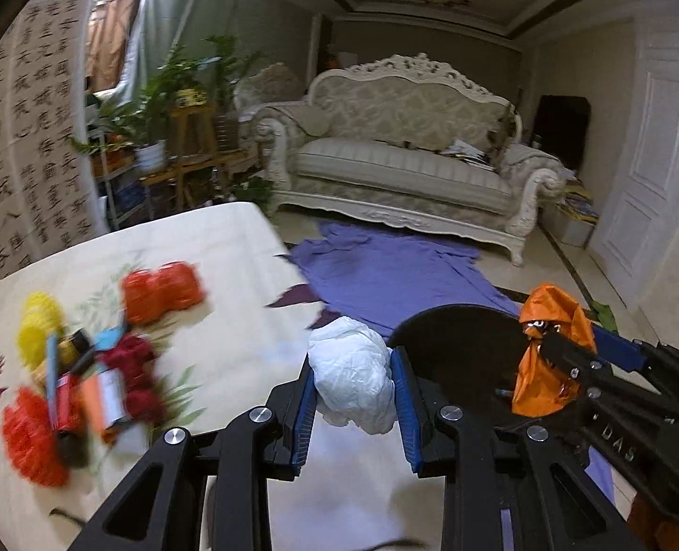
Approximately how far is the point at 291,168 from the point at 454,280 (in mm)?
1113

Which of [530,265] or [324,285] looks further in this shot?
[530,265]

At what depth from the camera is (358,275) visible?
4.382ft

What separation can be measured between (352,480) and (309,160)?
5.318 feet

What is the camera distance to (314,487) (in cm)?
12.9

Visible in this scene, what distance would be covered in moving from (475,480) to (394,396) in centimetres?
5.3

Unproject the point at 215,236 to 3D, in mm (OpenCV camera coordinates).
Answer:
(-156, -49, 339)

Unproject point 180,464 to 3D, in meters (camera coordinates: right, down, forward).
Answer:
(-0.041, 0.046, 0.053)

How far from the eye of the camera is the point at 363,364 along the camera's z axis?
0.338 ft

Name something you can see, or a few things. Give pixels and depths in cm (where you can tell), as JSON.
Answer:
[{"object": "yellow mesh ball", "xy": [40, 325]}, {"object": "tabletop", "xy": [238, 250], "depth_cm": 31.6}, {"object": "red mesh ball", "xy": [30, 438]}, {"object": "dark red wrapper", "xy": [132, 363], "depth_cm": 14.5}, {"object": "orange-red crumpled bag", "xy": [163, 292], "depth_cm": 21.5}, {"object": "crumpled white tissue wad", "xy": [354, 378], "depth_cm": 10.0}]

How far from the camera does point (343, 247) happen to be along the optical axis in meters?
1.519

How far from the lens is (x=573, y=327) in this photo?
133 mm

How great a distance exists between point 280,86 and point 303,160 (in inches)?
92.31

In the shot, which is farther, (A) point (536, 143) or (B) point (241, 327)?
(A) point (536, 143)

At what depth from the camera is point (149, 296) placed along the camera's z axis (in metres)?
0.204

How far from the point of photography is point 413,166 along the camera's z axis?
1437mm

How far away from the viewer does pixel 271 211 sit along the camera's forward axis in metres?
1.758

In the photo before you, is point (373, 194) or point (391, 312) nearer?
point (391, 312)
